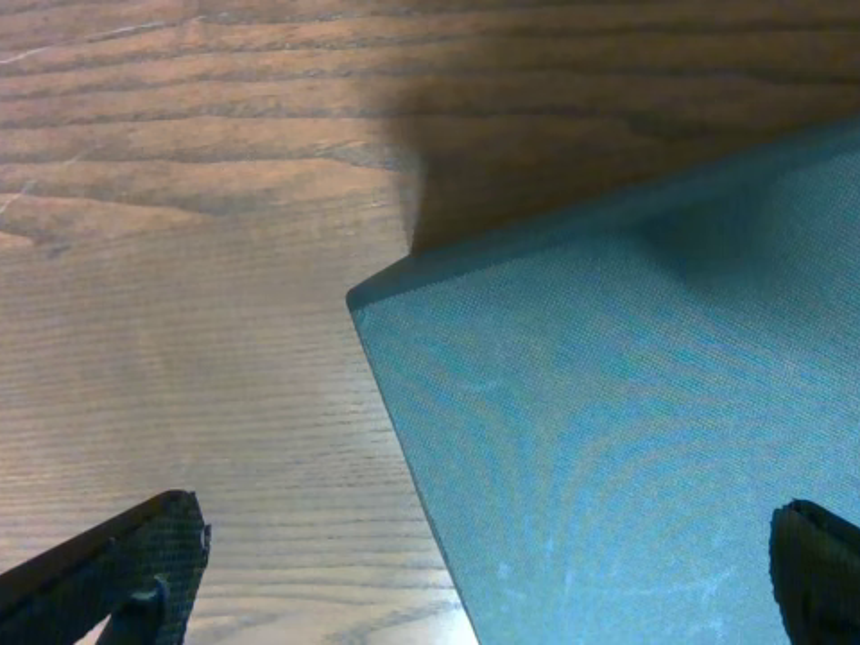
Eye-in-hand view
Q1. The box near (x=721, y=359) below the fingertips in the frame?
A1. No.

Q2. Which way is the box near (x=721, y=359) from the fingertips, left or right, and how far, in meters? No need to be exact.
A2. 0.06 m right or so.

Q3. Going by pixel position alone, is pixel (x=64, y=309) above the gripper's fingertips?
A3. Yes.

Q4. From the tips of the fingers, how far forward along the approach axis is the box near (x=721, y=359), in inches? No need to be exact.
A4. Close to 2 in.

